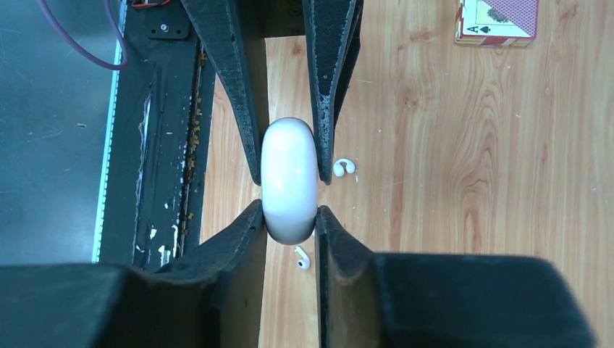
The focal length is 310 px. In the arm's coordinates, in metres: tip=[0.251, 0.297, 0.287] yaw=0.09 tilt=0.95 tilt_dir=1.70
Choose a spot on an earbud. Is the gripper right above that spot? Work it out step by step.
Earbud: at (303, 262)
Where the gripper would land: (291, 209)
Error right in the image ≈ -0.017 m (measured parallel to the ground, though from here the point appears right of the landing spot)
Error up in the image ≈ -0.082 m
Image right, in the arm's axes = (cos(yaw), sin(yaw)) = (cos(0.09), sin(0.09)) = (0.996, 0.090)
Image up, in the arm's axes = (-sin(yaw), cos(yaw)) = (-0.090, 0.996)
Move = error right * image right + error up * image up = -0.017 * (0.996, 0.090) + (-0.082) * (-0.090, 0.996) = (-0.010, -0.083) m
New position = tip + move = (0.251, 0.297) + (-0.010, -0.083) = (0.241, 0.214) m
Length of the move = sqrt((-0.010)^2 + (-0.083)^2) = 0.084 m
Lined up (within 0.02 m)? 0.084 >= 0.02, so no
